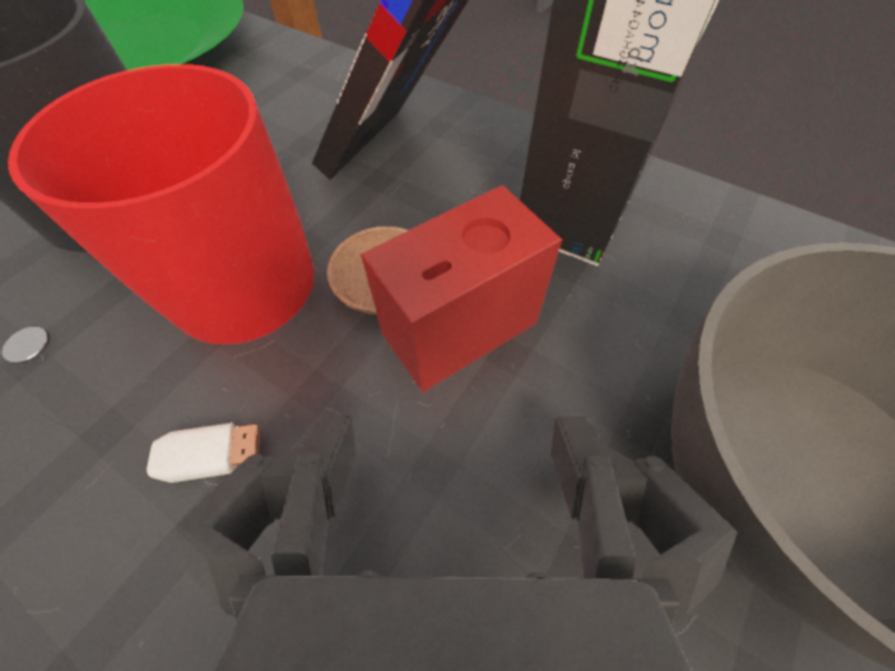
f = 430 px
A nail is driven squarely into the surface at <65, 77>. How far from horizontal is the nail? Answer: About 0 degrees.
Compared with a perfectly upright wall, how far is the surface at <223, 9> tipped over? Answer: About 67 degrees.
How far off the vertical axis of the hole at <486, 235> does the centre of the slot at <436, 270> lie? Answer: About 0.02 m.
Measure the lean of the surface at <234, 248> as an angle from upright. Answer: About 1 degree.
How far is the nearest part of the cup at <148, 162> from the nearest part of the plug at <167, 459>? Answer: About 0.04 m.
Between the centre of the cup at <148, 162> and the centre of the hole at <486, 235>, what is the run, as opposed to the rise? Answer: About 0.12 m.
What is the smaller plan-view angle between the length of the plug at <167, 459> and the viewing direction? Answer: About 82 degrees.
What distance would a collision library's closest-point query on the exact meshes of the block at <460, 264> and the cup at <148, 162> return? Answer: About 0.04 m.
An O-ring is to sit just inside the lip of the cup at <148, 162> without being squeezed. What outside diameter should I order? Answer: About 0.07 m.
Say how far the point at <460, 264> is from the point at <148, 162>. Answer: About 0.14 m.
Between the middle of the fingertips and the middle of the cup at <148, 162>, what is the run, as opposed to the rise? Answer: About 0.13 m.
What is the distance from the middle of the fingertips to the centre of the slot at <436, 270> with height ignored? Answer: About 0.05 m.
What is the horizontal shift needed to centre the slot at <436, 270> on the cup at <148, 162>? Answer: About 0.10 m.
